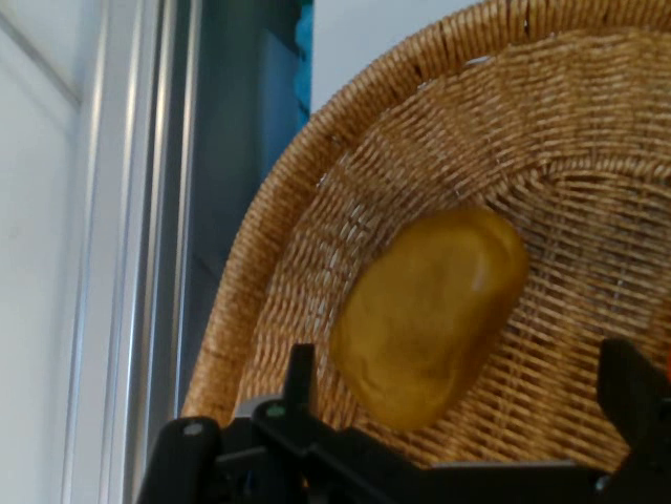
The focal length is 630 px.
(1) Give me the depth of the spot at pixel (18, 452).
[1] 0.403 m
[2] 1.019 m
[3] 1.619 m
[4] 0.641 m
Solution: 1
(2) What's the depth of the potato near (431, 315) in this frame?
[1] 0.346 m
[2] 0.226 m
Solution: 2
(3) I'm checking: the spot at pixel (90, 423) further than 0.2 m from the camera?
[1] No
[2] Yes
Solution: 2
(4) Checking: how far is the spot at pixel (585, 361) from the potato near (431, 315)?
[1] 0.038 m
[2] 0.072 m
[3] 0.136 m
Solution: 2
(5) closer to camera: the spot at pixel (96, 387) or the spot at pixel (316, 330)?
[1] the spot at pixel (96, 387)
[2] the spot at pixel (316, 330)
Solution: 2
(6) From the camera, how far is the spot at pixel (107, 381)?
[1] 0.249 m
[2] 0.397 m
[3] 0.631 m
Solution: 2
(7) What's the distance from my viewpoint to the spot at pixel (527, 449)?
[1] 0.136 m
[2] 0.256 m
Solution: 2
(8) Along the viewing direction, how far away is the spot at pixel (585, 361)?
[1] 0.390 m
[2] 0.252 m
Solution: 2
